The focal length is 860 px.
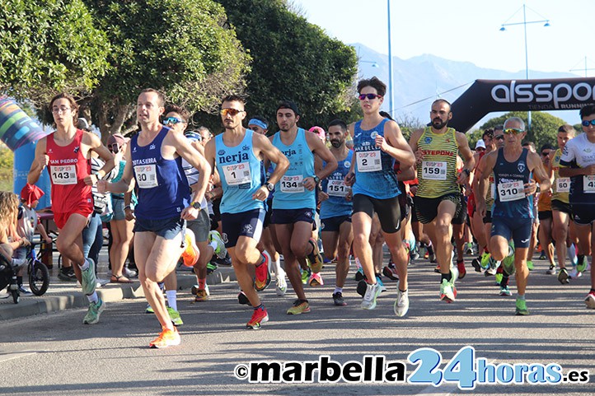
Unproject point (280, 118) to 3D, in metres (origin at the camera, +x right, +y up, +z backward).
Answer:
(-0.19, 0.88, -9.41)

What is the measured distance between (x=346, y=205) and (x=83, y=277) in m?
3.36

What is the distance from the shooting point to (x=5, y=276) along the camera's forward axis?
31.0 ft

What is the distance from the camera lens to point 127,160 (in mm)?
7754

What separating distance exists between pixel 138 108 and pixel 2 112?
1454cm

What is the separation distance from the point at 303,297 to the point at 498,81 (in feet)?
43.3

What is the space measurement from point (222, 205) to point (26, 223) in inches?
132

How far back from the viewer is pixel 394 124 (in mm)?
8766

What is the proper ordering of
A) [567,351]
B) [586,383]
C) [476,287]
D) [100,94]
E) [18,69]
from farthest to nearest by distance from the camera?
[100,94] → [18,69] → [476,287] → [567,351] → [586,383]

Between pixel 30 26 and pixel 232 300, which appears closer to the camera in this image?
pixel 232 300

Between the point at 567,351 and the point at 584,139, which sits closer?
the point at 567,351

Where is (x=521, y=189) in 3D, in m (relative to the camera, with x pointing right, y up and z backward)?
(2.37, 0.09, -9.10)

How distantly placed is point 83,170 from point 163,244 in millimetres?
2034

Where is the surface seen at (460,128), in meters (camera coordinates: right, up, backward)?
(4.00, 1.70, -21.08)

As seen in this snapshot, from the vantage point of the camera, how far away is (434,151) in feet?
32.2

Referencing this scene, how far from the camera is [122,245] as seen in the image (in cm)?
1195

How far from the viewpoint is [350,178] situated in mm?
9023

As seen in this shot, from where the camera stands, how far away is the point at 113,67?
23.5m

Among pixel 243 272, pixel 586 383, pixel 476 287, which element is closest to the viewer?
pixel 586 383

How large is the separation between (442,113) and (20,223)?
5.15m

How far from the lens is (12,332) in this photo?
27.0 ft

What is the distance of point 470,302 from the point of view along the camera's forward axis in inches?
389
